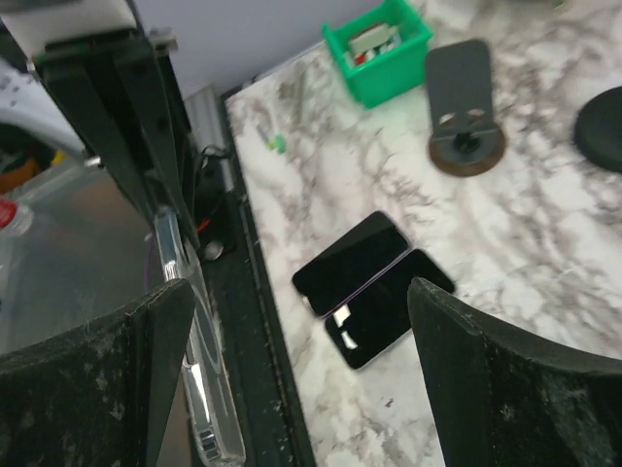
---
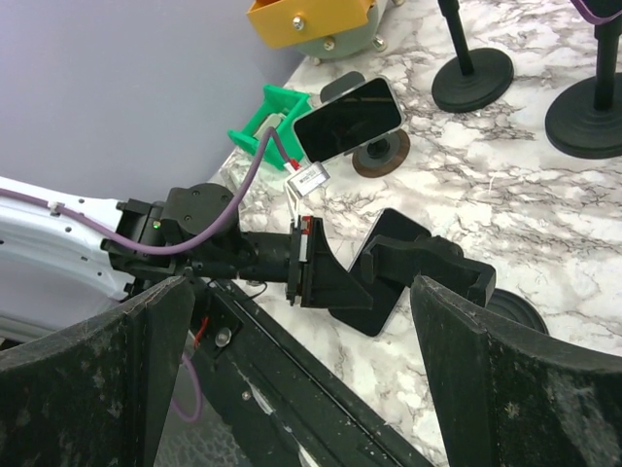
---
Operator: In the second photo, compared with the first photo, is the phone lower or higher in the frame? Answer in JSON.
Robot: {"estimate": "higher"}
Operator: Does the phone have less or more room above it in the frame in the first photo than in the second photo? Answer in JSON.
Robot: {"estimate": "more"}
